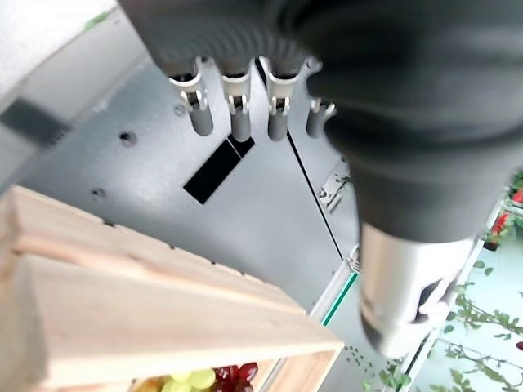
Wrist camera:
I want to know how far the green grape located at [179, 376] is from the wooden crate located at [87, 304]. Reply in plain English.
Looks like 0.199 m.
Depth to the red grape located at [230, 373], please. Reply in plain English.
Its depth is about 0.267 m.
